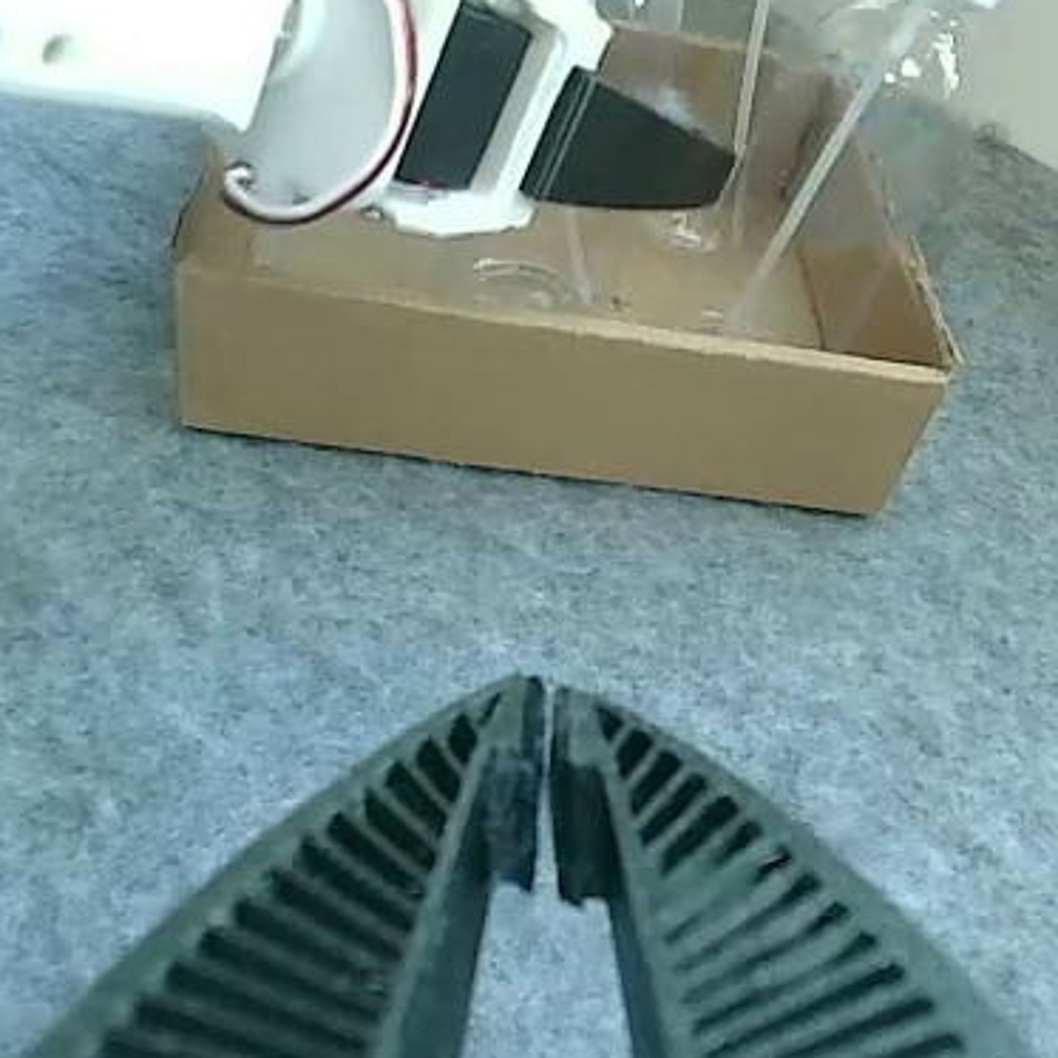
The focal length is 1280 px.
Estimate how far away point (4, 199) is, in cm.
29.9
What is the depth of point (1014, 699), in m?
0.255
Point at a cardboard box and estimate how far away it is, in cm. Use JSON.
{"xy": [347, 333], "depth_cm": 23.9}
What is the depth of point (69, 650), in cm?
21.4
